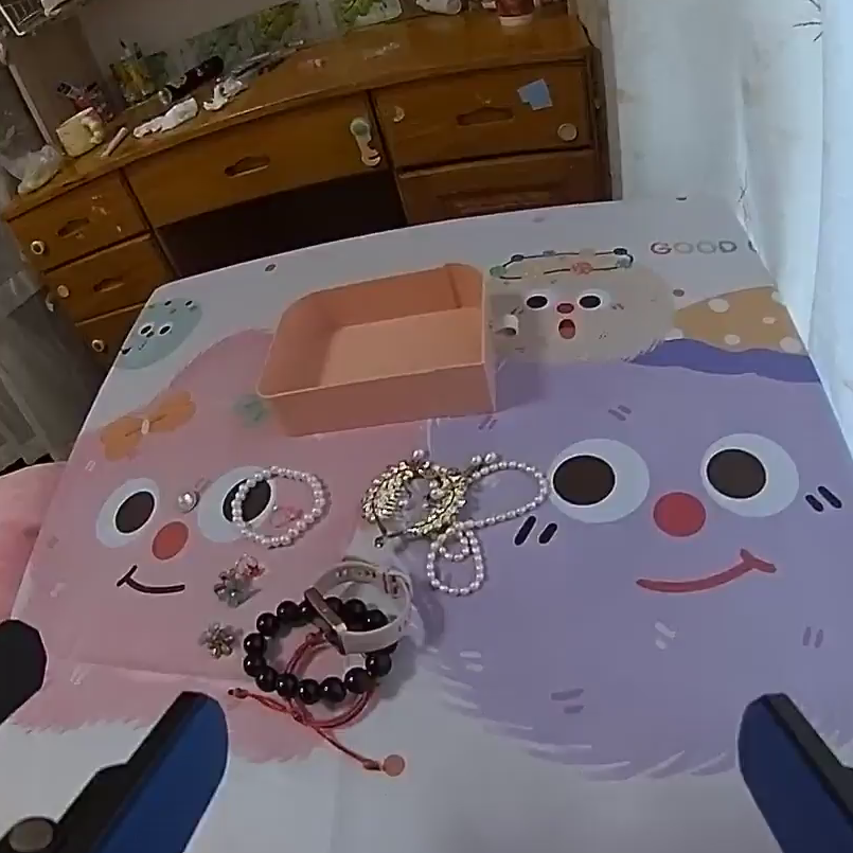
[request] The pink box near (389, 350) width?
[A] 4.9 in
[B] 7.2 in
[reply] [B] 7.2 in
